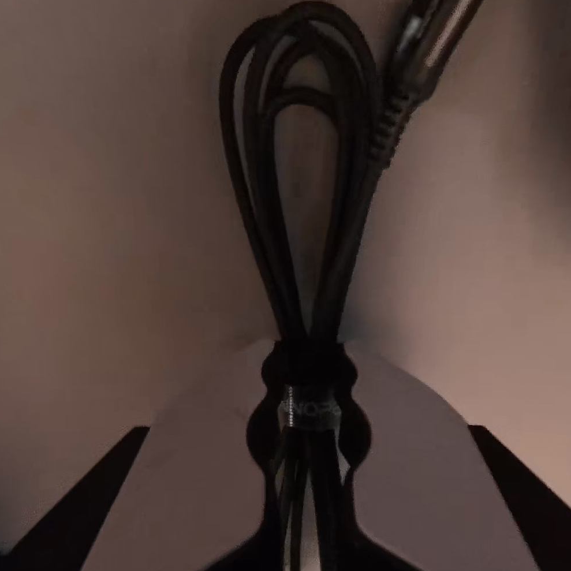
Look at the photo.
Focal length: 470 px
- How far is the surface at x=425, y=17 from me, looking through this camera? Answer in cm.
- 12.2 centimetres
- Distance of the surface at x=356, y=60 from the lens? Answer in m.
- 0.132 metres
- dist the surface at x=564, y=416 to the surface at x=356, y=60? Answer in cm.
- 12.4 centimetres
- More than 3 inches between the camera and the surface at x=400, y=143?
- Yes
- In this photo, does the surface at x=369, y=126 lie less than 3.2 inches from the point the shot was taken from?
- No
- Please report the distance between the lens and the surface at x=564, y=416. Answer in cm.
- 14.1 centimetres
